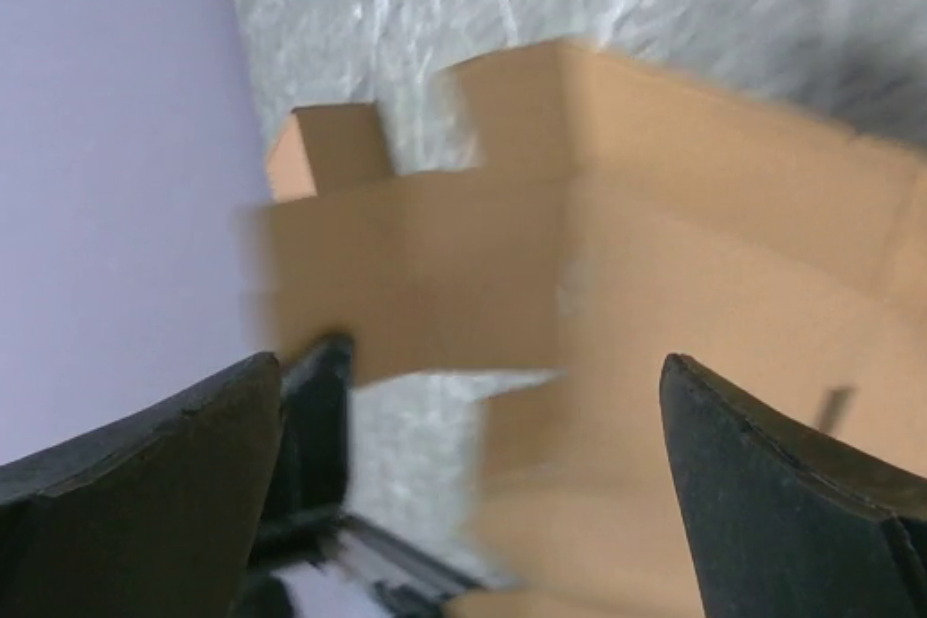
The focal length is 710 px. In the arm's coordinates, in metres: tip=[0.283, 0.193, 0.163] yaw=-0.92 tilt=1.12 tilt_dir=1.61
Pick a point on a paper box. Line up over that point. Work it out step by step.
Paper box: pixel (679, 291)
Going straight down, the gripper lands at: (858, 272)
Error right in the image ≈ -0.070 m
Error up in the image ≈ -0.027 m
Image right, in the arm's axes = (cos(yaw), sin(yaw)) = (cos(-0.92), sin(-0.92)) = (0.606, -0.796)
Image up, in the arm's axes = (-sin(yaw), cos(yaw)) = (0.796, 0.606)
Move = error right · image right + error up · image up = -0.070 · (0.606, -0.796) + (-0.027) · (0.796, 0.606) = (-0.064, 0.039) m
Target = tip + move = (0.283, 0.193) + (-0.064, 0.039) = (0.219, 0.232) m
Length of the move = √((-0.064)² + 0.039²) = 0.075 m
Lined up before the move (within 0.02 m)? 0.075 ≥ 0.02, so no
